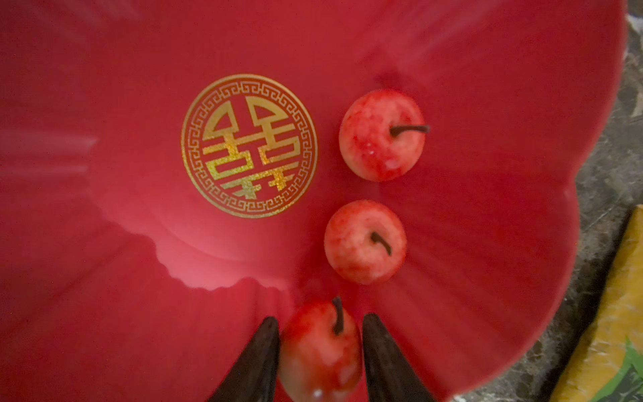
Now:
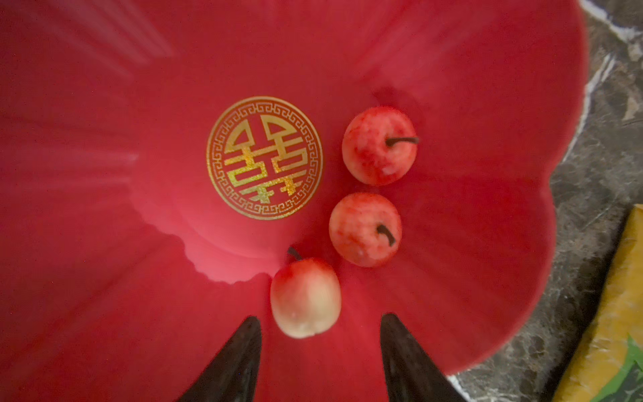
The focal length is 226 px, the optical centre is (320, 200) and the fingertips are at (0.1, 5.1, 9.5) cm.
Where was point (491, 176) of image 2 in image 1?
[509, 173]
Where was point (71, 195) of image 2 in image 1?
[16, 186]
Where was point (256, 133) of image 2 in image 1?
[241, 118]
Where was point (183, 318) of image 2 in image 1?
[157, 328]
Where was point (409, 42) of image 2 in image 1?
[419, 15]
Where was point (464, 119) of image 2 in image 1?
[479, 106]
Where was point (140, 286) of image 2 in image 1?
[104, 293]
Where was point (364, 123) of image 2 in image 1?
[366, 108]
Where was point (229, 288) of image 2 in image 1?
[210, 295]
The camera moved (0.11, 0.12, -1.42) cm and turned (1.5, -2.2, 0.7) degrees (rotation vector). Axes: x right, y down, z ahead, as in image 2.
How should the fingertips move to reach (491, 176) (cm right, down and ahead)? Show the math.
In image 1: (509, 173)
Lens distortion: small
Without the rotation = (509, 173) rotated by (-1.5, 2.2, -0.7) degrees = (523, 176)
Parallax in x = 523 - 491 = 32 px
Pixels from centre = 523 - 320 = 203 px
Depth = (focal length * move right - pixels from centre * move ahead) / parallax = (226 * 0.11 - 203 * (-1.42)) / 32 = (24.86 - (-288.26)) / 32 = 313.12 / 32 = 9.8 cm
Right of the camera = (x - centre x) * depth / focal length = (491 - 320) * 9.8 / 226 = 7.4 cm
Down from the camera = (y - centre y) * depth / focal length = (176 - 200) * 9.8 / 226 = -1.0 cm
Offset = (right, down, depth) - fingertips = (7.4, -1.0, 9.8) - (0.1, 5.1, 9.5) = (7.3, -6.1, 0.3) cm
Between the fingers? no
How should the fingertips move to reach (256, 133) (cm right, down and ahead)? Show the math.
In image 1: (241, 118)
Lens distortion: small
Without the rotation = (241, 118) rotated by (-1.5, 2.2, -0.7) degrees = (250, 127)
Parallax in x = 250 - 256 = -6 px, too small to triangulate
Depth: about 11.7 cm
Right of the camera: about -3.3 cm
Down from the camera: about -3.2 cm
Offset = (right, down, depth) - fingertips = (-3.3, -3.2, 11.7) - (0.1, 5.1, 9.5) = (-3.4, -8.3, 2.2) cm
Between the fingers? no
